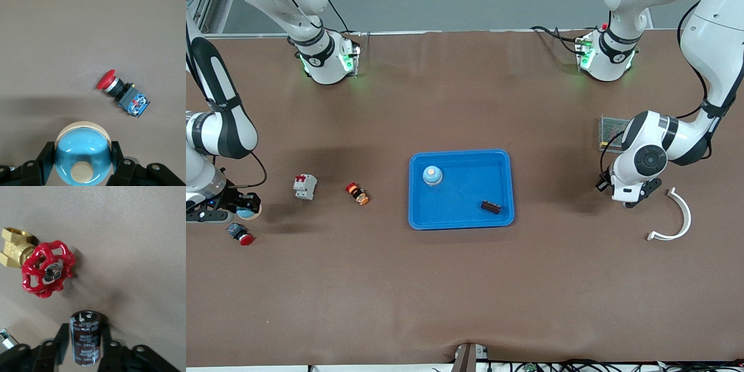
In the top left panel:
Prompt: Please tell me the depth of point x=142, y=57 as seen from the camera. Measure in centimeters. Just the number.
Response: 25.0

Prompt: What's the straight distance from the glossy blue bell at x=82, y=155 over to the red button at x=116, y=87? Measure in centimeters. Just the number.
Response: 11.4

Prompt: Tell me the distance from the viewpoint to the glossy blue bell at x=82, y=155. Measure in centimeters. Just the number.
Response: 13.3

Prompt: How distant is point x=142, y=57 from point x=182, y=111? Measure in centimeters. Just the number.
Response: 11.8

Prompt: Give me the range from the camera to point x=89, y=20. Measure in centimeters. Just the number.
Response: 24.1

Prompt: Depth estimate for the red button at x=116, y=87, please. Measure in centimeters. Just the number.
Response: 21.7

